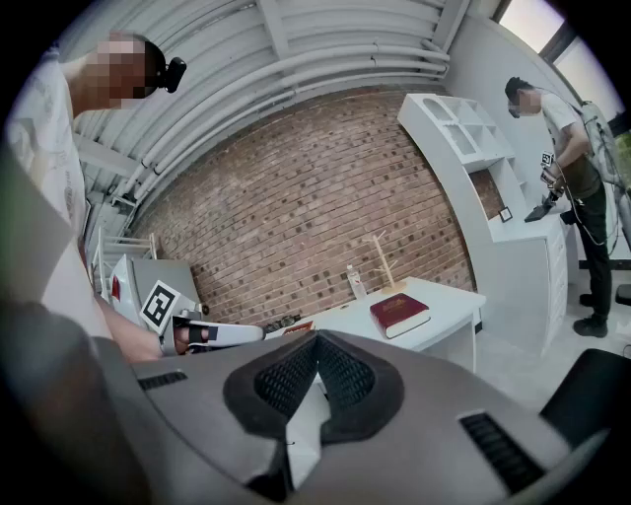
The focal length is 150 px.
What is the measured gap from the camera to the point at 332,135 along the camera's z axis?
3.275 feet

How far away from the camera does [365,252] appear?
968mm

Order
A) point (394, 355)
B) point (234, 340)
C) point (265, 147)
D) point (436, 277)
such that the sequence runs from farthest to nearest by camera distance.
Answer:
point (265, 147) > point (436, 277) > point (234, 340) > point (394, 355)

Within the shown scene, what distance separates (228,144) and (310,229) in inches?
47.32

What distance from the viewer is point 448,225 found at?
905 millimetres

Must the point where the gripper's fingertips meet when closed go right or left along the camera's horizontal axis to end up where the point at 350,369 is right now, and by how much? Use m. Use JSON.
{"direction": "right", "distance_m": 0.025}

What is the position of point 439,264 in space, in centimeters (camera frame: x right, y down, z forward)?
(86.9, 5.6, 91.1)

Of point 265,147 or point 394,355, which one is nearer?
point 394,355

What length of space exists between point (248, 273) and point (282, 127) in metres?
1.270

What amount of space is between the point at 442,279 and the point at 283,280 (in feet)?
3.795

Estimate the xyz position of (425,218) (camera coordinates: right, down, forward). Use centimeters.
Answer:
(76.5, -27.9, 92.5)

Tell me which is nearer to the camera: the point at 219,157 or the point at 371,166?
the point at 371,166

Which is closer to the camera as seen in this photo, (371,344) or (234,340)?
(371,344)

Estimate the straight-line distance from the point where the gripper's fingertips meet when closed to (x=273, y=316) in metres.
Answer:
1.043

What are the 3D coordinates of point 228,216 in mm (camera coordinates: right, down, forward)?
(-733, -327, 1071)

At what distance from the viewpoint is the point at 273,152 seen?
3.422 feet

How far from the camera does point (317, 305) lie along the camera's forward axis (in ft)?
3.258

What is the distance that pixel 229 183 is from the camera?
3.535 feet

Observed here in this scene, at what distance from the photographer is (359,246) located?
0.972m

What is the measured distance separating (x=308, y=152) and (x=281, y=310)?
1.207 m

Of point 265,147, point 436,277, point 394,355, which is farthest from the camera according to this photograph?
point 265,147

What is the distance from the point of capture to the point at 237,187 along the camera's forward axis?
1069 mm

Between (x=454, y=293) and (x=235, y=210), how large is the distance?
1.433 metres

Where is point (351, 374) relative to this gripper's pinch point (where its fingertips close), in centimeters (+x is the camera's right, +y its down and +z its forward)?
(2.5, 1.4, -3.5)

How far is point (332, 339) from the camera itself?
0.313ft

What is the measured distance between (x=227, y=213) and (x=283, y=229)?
52.1cm

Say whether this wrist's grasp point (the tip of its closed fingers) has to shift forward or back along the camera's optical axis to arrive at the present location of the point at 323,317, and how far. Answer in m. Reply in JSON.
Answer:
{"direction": "forward", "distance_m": 0.762}
